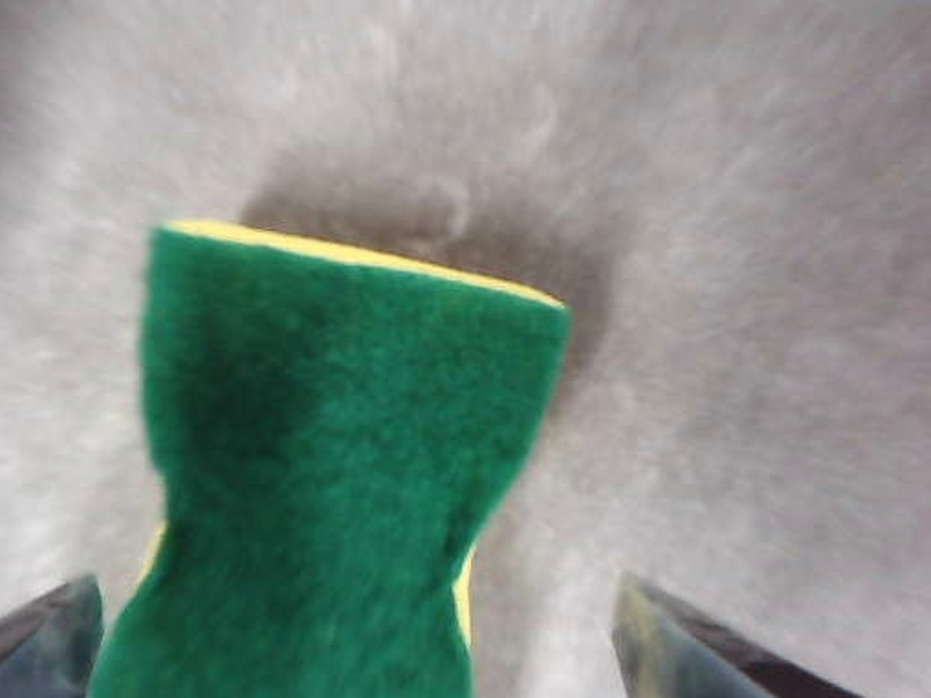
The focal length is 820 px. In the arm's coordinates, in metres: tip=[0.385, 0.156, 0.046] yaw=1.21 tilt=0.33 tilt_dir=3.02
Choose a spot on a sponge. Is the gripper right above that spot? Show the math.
Sponge: pixel (328, 552)
Where the gripper would land: (358, 596)
Error right in the picture ≈ -0.004 m
Error up in the picture ≈ 0.008 m
Picture right, in the arm's axes = (cos(yaw), sin(yaw)) = (cos(1.21), sin(1.21)) = (0.353, 0.936)
Picture up, in the arm's axes = (-sin(yaw), cos(yaw)) = (-0.936, 0.353)
Move = error right * picture right + error up * picture up = -0.004 * (0.353, 0.936) + 0.008 * (-0.936, 0.353) = (-0.009, -0.001) m
Goal = tip + move = (0.385, 0.156) + (-0.009, -0.001) = (0.376, 0.155) m
Length of the move = sqrt((-0.009)^2 + (-0.001)^2) = 0.009 m
Lined up (within 0.02 m)? 0.009 < 0.02, so yes
